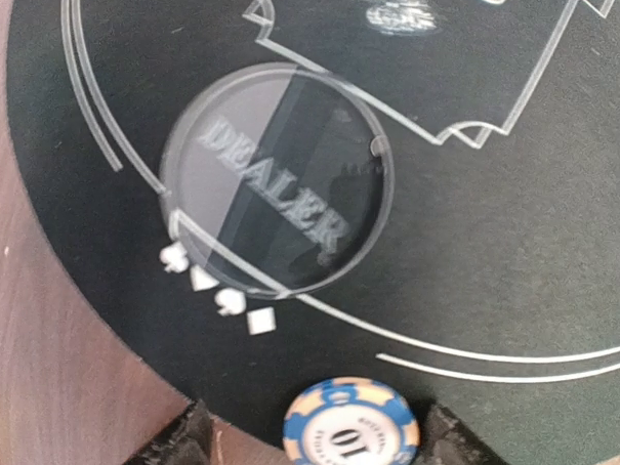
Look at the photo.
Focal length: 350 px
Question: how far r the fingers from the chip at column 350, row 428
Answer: Roughly 10 mm.

